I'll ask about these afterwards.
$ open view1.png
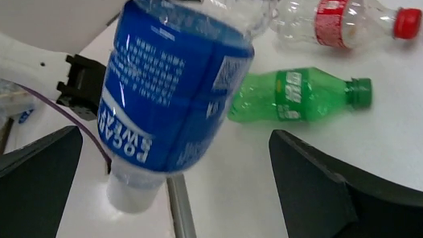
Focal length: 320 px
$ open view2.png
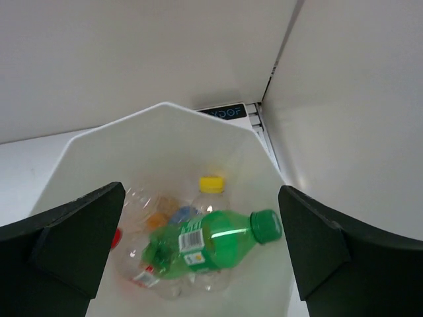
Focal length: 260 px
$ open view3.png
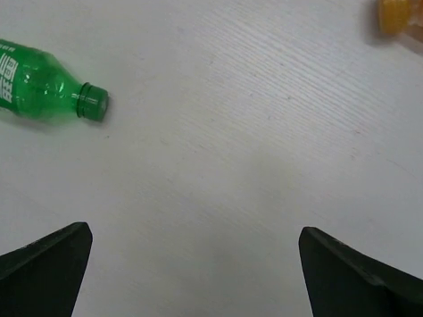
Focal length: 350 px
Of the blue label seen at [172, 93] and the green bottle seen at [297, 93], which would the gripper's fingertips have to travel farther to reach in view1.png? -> the green bottle
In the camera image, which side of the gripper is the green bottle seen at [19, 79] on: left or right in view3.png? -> left
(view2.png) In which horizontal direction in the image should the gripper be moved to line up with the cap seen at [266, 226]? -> right
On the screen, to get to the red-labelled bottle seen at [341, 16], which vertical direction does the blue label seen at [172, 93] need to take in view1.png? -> up
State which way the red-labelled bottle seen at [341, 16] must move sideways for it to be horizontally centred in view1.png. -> left
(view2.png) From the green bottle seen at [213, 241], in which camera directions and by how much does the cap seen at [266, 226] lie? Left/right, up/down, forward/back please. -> right by 0.050 m, up by 0.018 m and back by 0.011 m
